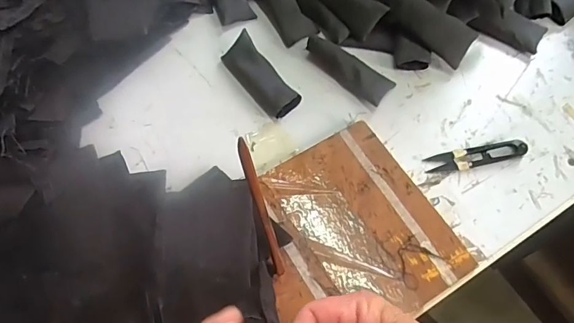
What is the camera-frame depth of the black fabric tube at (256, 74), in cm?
47.9
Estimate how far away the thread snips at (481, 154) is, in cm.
43.9
